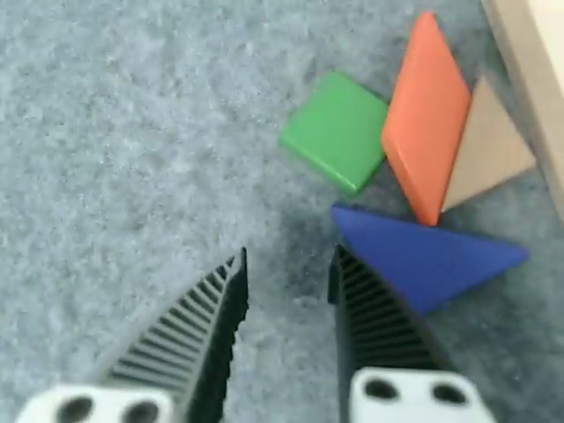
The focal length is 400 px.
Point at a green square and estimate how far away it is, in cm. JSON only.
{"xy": [337, 131], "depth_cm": 13.3}
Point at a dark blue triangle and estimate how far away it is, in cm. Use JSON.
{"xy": [423, 257], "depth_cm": 12.2}
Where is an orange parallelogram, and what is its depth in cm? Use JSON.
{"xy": [425, 115], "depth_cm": 12.1}
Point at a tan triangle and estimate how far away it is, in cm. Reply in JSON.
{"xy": [489, 154], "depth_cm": 12.4}
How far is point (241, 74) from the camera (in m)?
0.16
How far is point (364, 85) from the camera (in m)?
0.14
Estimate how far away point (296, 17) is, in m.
0.15
